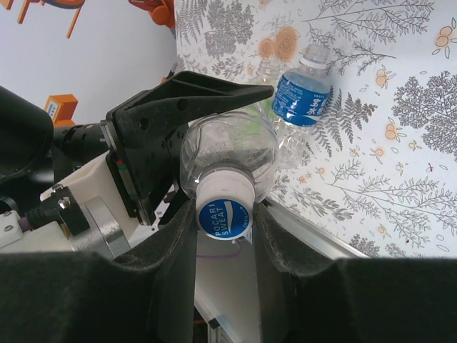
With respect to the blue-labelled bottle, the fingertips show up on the left side of the frame.
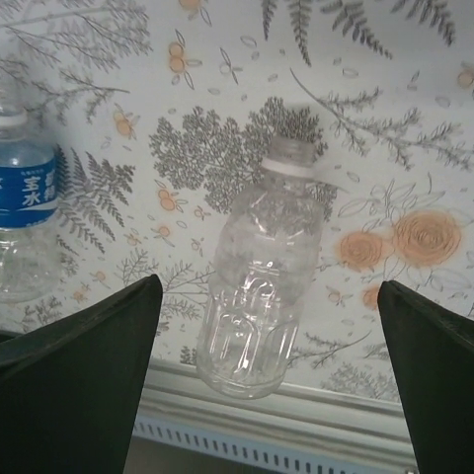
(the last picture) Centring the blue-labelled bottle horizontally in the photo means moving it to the right.
